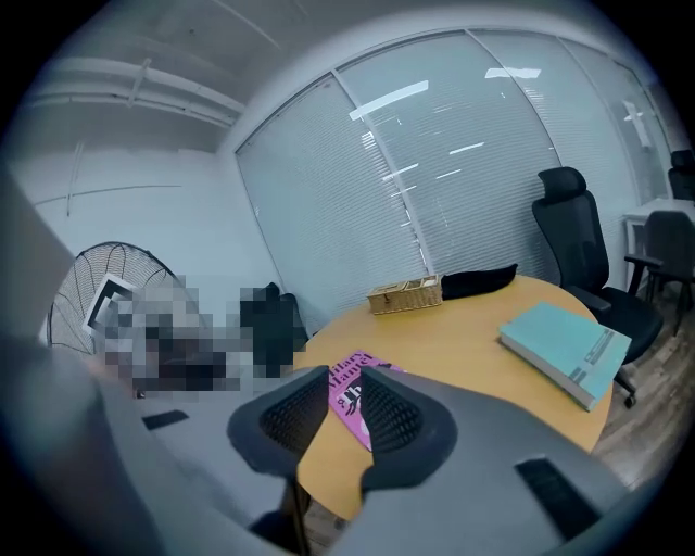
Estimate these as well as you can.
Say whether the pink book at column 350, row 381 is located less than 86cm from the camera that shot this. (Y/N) Y
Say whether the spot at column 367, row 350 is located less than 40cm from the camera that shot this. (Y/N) N
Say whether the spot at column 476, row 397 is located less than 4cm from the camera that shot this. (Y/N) N
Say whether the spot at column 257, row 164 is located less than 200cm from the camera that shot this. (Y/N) Y
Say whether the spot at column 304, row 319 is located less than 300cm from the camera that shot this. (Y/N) Y
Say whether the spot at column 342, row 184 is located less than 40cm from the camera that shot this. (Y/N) N
